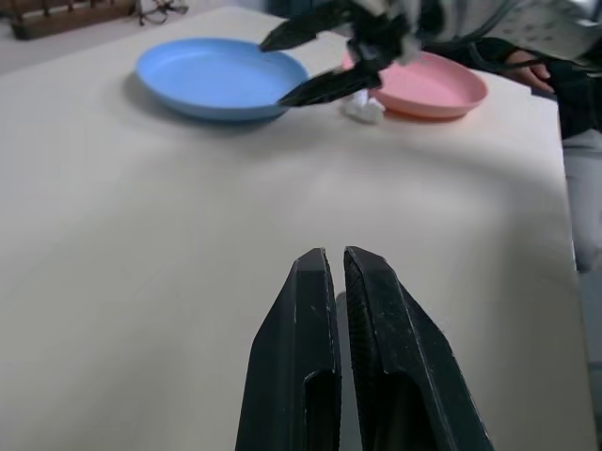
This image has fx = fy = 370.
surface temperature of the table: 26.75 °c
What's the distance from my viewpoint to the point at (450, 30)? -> approx. 29.2 centimetres
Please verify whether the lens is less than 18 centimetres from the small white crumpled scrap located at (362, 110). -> no
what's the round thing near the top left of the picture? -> a shallow plate or dish
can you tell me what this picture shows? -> a pale table with a blue dish and a pink dish on it, a black gripper in the foreground and another robot gripper reaching in from the upper right.
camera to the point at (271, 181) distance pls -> approx. 32.1 centimetres
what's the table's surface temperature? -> 26.75 °c
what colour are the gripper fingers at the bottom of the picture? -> they're black.
